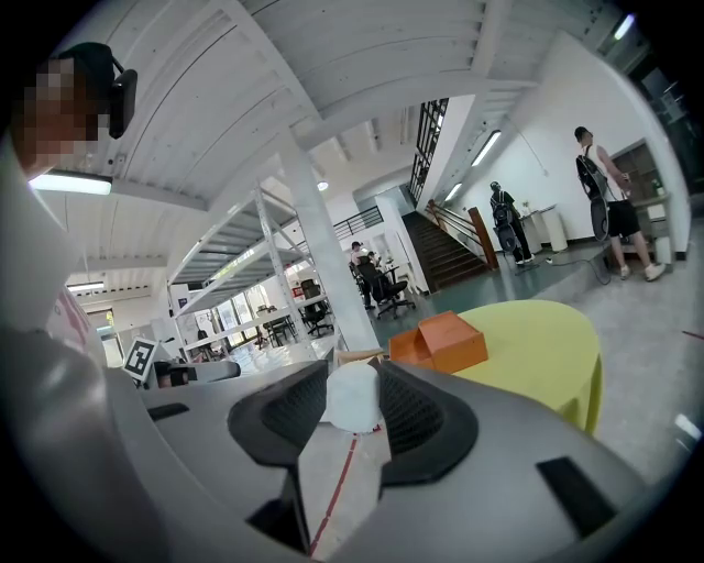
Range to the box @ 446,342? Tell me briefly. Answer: About 0.40 m from the camera.
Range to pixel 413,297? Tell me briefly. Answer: About 3.37 m from the camera.
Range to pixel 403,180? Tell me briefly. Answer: About 6.87 m from the camera.
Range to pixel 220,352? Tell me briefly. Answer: About 4.39 m from the camera.
